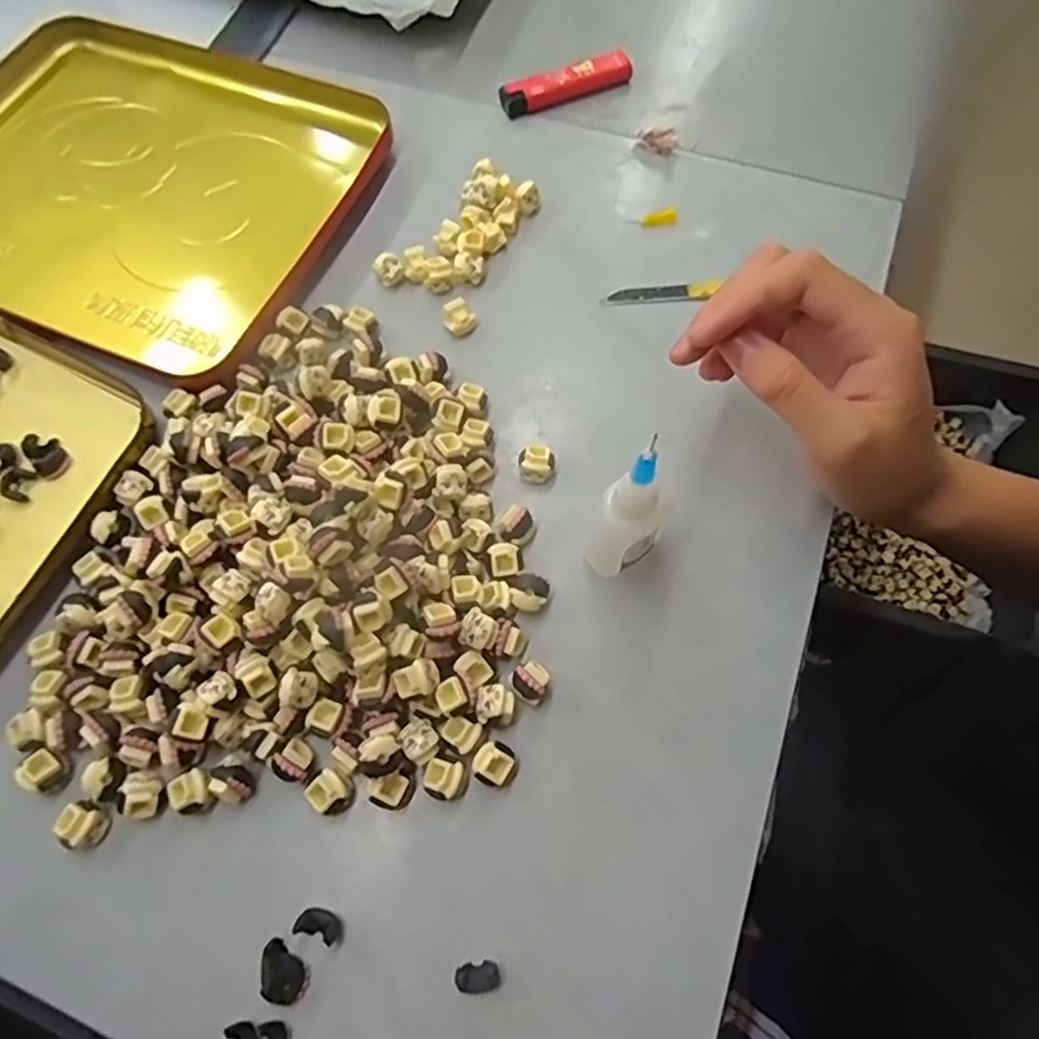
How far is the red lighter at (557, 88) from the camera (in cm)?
41.0
